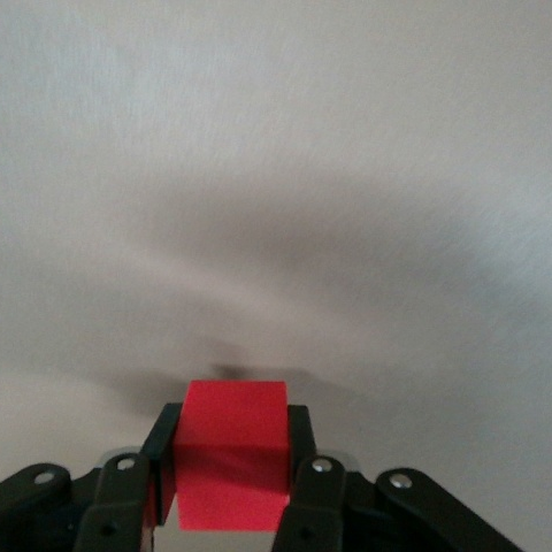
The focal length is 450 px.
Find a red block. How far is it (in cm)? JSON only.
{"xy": [230, 443], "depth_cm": 13.3}
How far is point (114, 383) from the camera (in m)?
0.178
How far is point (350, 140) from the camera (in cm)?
14.9
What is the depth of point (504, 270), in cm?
16.0
